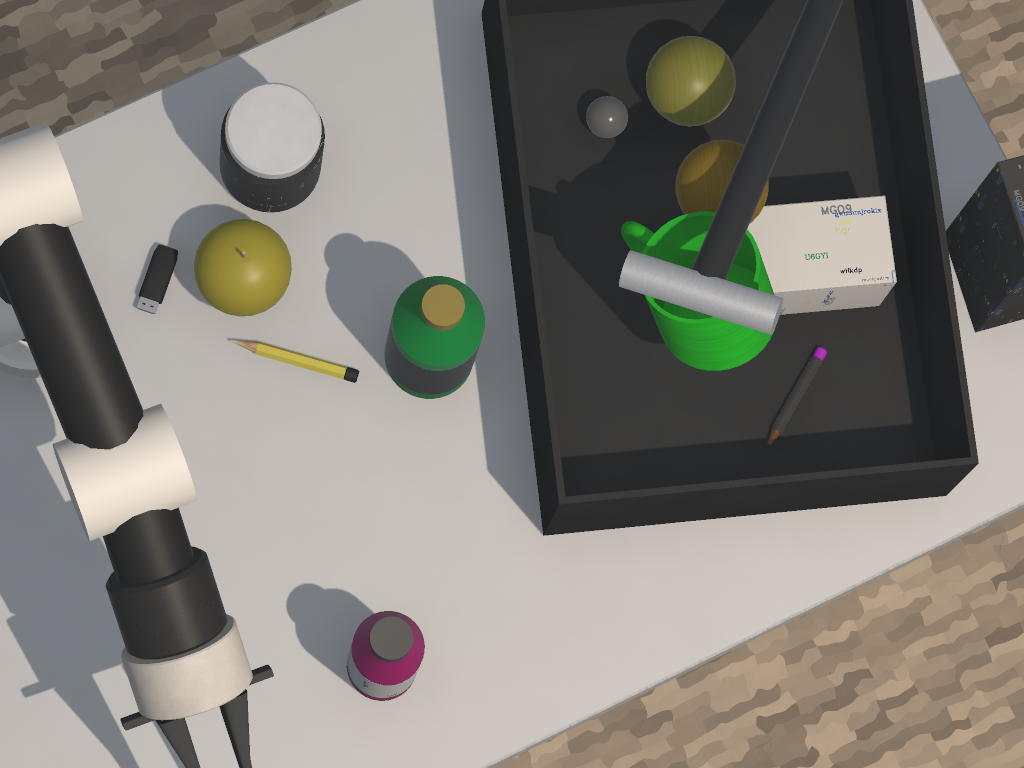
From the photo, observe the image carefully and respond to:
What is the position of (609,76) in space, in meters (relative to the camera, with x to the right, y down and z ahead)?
(0.073, -0.230, 2.933)

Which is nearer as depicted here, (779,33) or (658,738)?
(779,33)

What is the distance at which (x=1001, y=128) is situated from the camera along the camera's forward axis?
3774mm

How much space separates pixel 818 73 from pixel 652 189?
0.516ft

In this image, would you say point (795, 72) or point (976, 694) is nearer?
point (795, 72)

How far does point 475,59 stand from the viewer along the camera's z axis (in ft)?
9.61

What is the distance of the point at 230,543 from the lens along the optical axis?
2833 millimetres

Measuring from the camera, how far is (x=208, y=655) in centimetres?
262.6

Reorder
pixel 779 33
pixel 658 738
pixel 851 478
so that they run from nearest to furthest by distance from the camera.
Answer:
pixel 851 478
pixel 779 33
pixel 658 738

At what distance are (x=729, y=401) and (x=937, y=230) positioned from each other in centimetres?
20.5

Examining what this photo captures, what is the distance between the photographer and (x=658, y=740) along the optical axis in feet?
11.86

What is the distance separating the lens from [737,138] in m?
2.93

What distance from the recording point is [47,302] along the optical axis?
257.1 centimetres

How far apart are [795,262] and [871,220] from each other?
0.07m

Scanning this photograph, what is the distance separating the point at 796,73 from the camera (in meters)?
2.80

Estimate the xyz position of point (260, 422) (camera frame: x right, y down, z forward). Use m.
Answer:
(-0.183, 0.028, 2.855)

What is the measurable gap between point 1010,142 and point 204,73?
43.92 inches

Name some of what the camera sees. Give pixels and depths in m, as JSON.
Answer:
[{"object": "pen", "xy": [796, 394], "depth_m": 2.882}, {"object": "ball", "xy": [607, 117], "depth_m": 2.894}]
